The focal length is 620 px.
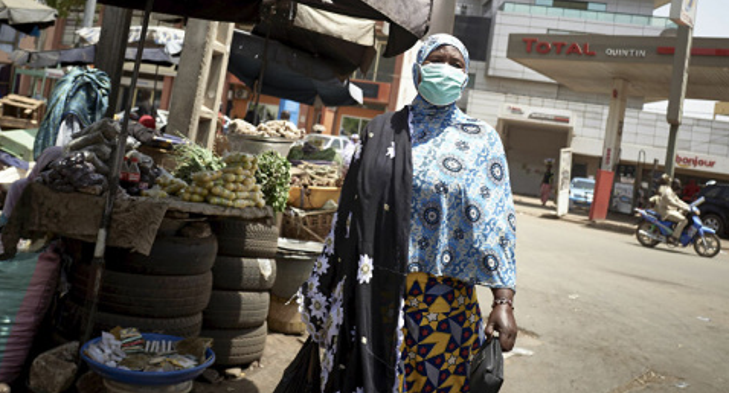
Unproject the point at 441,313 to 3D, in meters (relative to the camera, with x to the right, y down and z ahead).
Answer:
(0.32, 0.48, 2.60)

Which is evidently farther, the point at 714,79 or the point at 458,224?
the point at 714,79

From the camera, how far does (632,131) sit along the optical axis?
41.0 m

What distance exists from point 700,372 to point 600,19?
43301 mm

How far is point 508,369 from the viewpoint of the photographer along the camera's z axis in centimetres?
542

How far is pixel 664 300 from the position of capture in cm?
902

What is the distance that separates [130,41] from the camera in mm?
9888

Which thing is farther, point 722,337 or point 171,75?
point 171,75

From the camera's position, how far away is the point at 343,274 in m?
2.63

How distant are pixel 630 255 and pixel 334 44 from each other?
9.43m

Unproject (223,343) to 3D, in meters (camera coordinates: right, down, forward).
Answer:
(-0.98, 1.02, 4.26)

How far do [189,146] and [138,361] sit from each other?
7.67 feet

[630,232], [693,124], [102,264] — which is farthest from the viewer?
[693,124]

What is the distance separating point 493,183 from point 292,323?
10.7 feet

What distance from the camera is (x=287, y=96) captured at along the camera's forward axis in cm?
1256

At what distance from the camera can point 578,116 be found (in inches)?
1640

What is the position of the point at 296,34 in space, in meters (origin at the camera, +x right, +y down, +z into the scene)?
(-0.91, -2.18, 8.29)

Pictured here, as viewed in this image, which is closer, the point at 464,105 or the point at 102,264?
the point at 102,264

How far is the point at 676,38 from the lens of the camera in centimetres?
2016

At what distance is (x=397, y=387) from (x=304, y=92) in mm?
10427

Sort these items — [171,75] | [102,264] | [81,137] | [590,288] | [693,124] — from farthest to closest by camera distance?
[693,124], [171,75], [590,288], [81,137], [102,264]

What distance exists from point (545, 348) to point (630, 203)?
2632 cm

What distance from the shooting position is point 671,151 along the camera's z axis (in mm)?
19744
